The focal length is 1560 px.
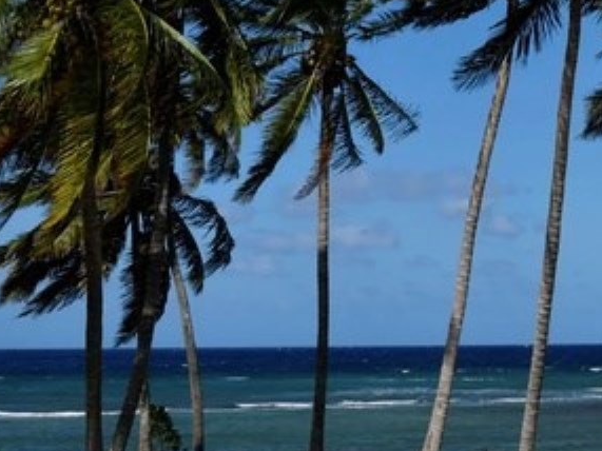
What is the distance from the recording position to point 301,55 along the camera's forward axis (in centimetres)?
2739

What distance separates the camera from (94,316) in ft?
70.1

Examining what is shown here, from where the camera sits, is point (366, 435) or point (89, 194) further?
point (366, 435)

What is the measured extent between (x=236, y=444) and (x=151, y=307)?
1547 inches

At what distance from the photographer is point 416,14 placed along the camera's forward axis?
2643 cm

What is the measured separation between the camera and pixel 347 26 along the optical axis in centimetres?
2680

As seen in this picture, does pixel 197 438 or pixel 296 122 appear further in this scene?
pixel 197 438

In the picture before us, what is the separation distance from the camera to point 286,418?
3081 inches

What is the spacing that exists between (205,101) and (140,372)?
5666mm

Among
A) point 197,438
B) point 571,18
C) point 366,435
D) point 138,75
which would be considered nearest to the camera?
point 138,75

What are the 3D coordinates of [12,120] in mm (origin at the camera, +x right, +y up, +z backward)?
(-3606, 1329, -20007)

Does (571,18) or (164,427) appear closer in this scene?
(571,18)

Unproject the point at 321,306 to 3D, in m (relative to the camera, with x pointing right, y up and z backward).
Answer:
(0.35, -1.39, -27.08)

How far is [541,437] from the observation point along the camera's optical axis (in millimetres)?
64083

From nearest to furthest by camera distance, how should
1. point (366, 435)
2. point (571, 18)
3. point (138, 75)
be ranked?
point (138, 75) → point (571, 18) → point (366, 435)

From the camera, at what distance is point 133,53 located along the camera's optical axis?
19270mm

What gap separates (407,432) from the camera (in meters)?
67.6

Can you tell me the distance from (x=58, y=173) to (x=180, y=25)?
4.39 meters

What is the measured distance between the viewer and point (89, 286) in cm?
2150

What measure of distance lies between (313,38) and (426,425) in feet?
150

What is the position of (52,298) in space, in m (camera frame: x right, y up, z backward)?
(-5.26, -1.54, -34.11)

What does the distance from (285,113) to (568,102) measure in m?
4.96

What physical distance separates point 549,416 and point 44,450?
89.5 feet
